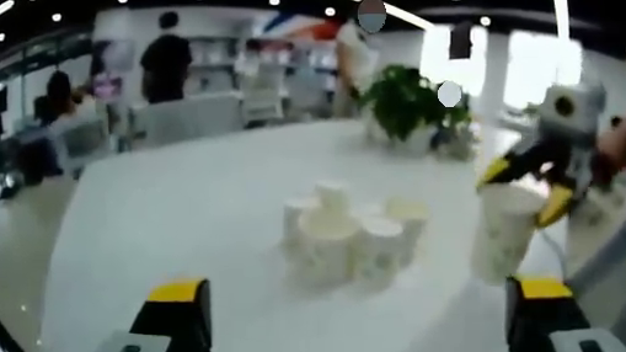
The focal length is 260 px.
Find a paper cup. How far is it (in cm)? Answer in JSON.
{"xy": [328, 233], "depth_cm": 29.7}
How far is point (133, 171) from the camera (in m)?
0.58
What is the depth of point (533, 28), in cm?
365.5
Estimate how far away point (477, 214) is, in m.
0.51
